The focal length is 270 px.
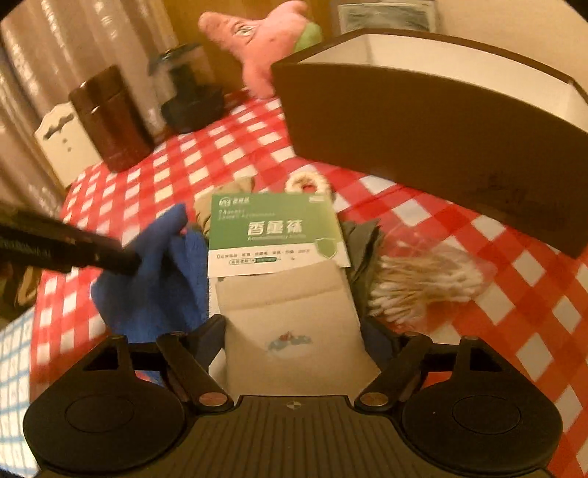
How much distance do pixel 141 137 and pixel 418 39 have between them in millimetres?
493

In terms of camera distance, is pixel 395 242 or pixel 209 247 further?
pixel 395 242

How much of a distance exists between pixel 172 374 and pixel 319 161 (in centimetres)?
27.5

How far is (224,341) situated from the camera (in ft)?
0.420

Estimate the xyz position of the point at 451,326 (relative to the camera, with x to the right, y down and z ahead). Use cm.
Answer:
(11.0, 5.0, 16.4)

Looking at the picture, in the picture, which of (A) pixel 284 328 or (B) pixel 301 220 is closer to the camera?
(A) pixel 284 328

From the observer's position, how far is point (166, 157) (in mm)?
406

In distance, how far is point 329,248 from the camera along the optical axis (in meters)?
0.182

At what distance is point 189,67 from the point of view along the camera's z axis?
14.07 inches

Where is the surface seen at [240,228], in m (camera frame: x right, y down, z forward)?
(-0.037, -0.018, 0.190)

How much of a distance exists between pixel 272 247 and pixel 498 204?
0.651 ft

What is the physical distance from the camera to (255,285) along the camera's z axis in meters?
0.151

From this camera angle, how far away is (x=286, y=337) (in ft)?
0.427

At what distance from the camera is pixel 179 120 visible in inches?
16.47

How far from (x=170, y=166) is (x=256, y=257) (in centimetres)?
30.4

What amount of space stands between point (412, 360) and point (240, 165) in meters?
0.314

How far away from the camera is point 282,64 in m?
0.216

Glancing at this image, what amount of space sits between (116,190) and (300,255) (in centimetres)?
38.6

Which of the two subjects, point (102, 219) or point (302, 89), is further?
point (102, 219)

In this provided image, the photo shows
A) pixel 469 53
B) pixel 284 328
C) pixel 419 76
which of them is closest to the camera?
pixel 284 328

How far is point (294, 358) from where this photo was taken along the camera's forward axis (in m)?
0.123

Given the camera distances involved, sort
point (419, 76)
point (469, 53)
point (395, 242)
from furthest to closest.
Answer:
point (469, 53)
point (395, 242)
point (419, 76)

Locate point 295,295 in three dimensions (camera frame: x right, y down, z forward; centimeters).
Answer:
(0.1, 2.2, 14.5)
